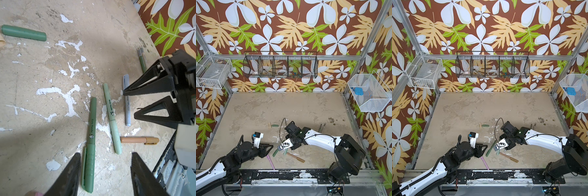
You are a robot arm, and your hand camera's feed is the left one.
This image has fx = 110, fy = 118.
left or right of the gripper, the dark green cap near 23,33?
left

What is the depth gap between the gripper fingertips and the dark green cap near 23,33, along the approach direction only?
13.4 centimetres

